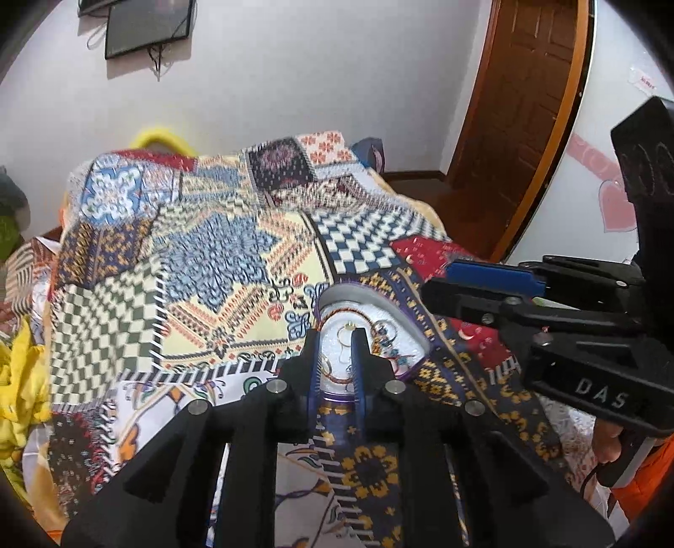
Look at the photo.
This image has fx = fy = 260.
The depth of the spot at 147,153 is 44 cm.
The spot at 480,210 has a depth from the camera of 171 cm.
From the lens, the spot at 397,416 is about 7 cm away.
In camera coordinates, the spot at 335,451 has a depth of 15 cm.
